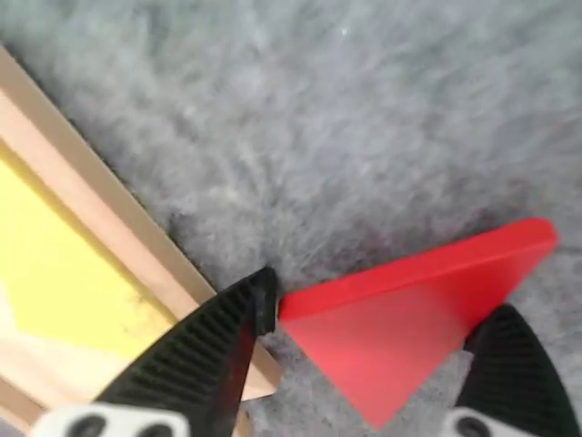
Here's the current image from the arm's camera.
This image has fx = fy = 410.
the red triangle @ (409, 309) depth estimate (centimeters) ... 10.9
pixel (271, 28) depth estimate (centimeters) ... 7.8
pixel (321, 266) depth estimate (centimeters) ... 11.1
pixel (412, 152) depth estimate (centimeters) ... 8.8
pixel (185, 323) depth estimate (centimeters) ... 10.0
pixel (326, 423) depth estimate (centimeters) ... 15.9
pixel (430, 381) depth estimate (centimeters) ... 13.6
